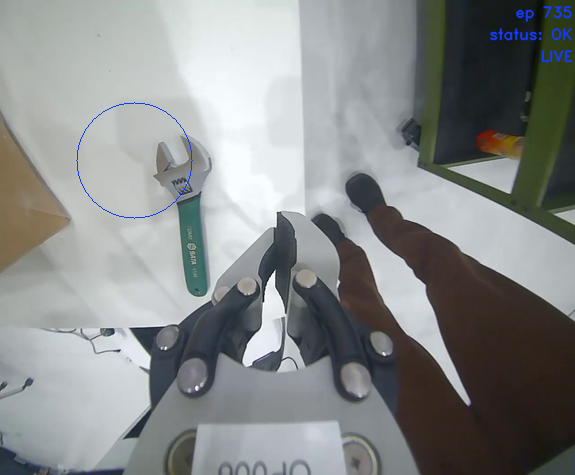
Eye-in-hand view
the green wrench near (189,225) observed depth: 0.178 m
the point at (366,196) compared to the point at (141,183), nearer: the point at (141,183)
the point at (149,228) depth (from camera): 0.188 m
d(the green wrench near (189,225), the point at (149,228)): 0.042 m
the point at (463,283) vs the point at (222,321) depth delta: 0.331 m
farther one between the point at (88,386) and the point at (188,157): the point at (88,386)
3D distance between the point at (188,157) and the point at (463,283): 0.521 m
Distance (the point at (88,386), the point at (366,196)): 2.337 m
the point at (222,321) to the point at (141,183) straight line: 0.146 m
